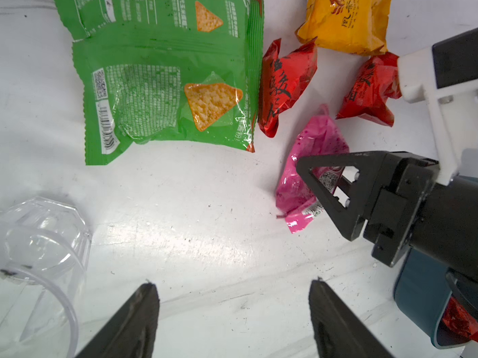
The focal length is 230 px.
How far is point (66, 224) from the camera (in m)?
0.177
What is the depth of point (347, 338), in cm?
6.4
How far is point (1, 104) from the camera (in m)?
0.149
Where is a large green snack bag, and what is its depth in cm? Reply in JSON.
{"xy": [165, 63], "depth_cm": 13.8}
